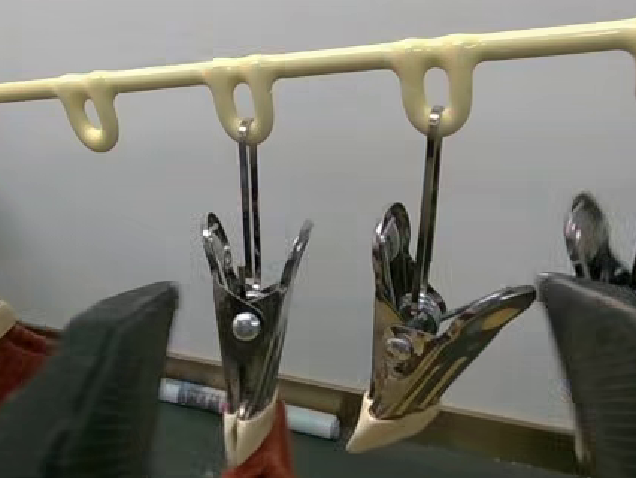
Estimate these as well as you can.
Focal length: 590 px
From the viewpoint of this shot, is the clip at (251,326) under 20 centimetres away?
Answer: Yes
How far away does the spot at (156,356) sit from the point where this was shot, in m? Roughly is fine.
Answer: Close to 0.09 metres.
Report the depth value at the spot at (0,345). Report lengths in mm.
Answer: 187 millimetres from the camera.
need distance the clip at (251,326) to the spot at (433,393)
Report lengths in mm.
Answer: They're about 58 millimetres apart.
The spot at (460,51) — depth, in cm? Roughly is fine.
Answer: Its depth is about 13 centimetres.
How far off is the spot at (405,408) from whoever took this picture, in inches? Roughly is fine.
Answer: 7 inches or so.
